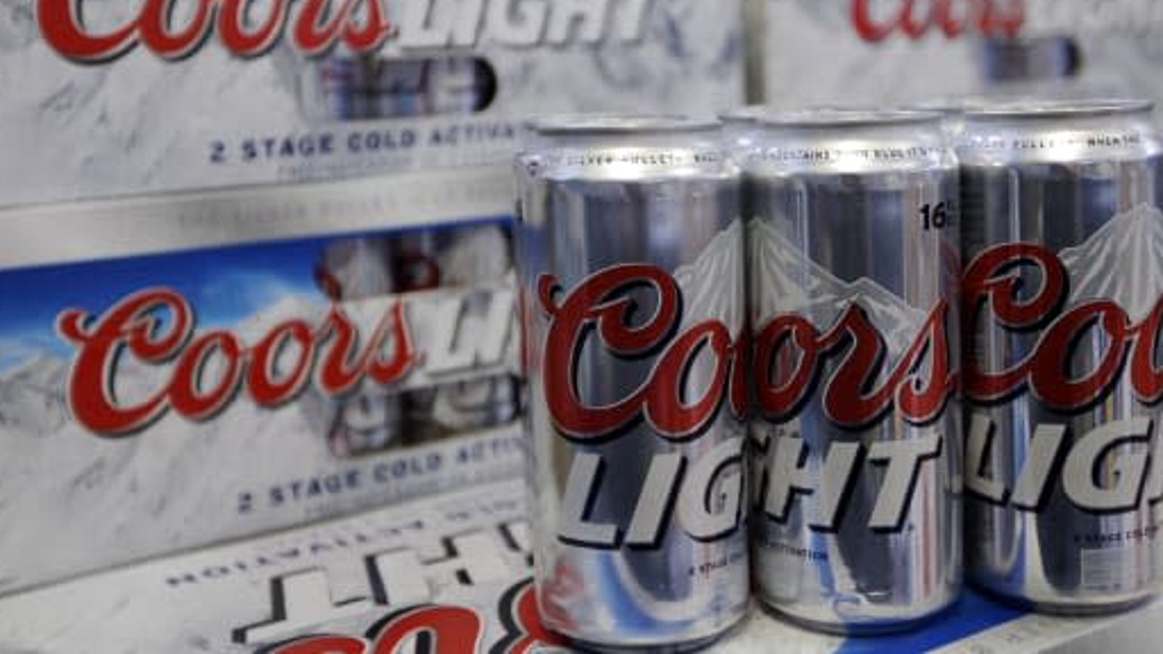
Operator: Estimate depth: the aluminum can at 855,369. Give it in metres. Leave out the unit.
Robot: 0.598
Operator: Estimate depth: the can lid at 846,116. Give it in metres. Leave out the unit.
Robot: 0.595
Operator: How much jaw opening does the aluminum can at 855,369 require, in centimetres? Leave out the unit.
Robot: 6.0
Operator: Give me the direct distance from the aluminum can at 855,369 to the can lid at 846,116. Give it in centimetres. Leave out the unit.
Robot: 7.5
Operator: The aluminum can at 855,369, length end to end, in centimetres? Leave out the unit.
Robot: 15.7
